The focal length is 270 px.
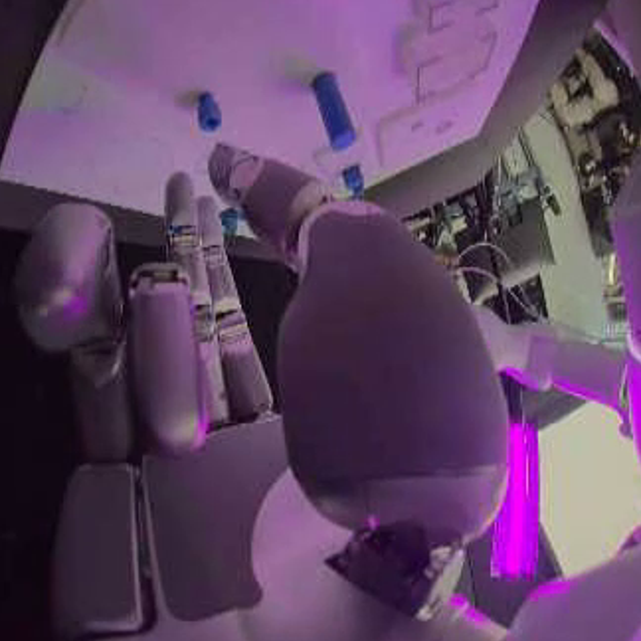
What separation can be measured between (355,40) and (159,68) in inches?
4.55

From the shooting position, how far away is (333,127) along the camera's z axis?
0.134 m

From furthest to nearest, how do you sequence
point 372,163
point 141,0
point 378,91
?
point 372,163, point 378,91, point 141,0

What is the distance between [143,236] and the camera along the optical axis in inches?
10.35

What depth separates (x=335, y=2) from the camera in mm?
97

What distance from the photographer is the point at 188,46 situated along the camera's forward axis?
90 mm

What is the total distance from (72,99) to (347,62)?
0.553 ft

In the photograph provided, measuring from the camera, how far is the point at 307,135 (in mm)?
202

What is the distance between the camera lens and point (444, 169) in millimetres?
437

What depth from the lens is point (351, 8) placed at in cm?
10.3

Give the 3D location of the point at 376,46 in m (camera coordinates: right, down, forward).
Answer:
(0.042, -0.138, 0.133)

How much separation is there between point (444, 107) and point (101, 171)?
1.028 feet

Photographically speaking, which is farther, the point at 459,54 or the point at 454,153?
the point at 454,153

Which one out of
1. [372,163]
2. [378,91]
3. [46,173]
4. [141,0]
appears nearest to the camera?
[141,0]

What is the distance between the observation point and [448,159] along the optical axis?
0.394 metres

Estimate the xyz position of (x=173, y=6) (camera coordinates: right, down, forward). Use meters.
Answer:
(-0.060, -0.107, 0.068)

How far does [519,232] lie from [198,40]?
177.4cm

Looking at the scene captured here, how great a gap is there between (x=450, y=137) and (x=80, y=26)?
386 mm

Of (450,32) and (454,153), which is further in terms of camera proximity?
(454,153)

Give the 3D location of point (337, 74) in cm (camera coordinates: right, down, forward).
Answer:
(1.6, -13.1, 14.8)

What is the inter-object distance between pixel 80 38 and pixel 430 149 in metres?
0.375

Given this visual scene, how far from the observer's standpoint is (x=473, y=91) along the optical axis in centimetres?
21.3

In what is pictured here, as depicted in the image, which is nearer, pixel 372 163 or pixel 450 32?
pixel 450 32
